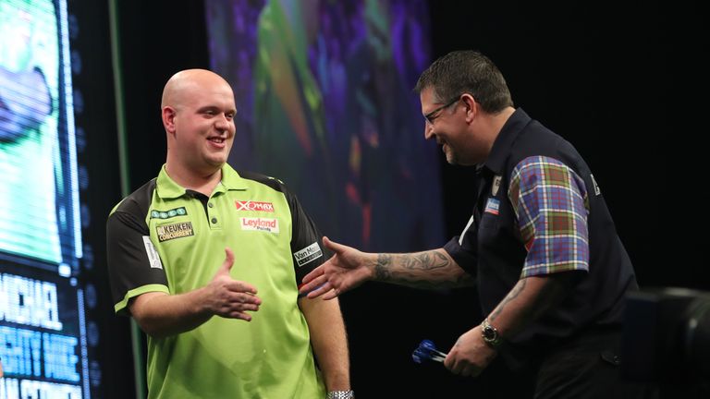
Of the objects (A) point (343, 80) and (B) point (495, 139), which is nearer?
(B) point (495, 139)

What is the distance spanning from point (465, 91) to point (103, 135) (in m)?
2.97

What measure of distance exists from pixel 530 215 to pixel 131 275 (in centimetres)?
113

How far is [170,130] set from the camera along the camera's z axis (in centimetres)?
597

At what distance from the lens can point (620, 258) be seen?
5.19m

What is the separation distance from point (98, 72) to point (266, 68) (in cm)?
126

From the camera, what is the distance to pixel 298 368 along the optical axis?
18.7ft

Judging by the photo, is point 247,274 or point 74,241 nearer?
point 247,274

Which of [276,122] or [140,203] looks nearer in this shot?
[140,203]

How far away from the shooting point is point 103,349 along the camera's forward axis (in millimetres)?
7805

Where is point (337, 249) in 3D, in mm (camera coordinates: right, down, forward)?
(-46, 137, 5711)

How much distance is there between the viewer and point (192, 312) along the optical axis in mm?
5117

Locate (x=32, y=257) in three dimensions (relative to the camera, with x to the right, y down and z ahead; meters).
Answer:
(-1.08, 0.19, 7.04)

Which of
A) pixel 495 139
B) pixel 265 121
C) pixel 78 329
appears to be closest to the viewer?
pixel 495 139

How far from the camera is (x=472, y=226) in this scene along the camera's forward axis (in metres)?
5.96

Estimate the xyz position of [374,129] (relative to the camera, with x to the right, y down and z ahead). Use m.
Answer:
(0.10, -0.35, 10.48)

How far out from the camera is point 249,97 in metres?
9.20

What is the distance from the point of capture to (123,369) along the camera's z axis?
26.7 feet

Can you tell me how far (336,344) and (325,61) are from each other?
436cm

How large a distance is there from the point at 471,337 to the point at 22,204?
8.32 feet

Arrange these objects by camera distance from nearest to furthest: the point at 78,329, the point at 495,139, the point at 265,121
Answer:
the point at 495,139
the point at 78,329
the point at 265,121

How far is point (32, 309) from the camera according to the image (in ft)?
22.7

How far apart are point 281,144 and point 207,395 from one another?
13.3 ft
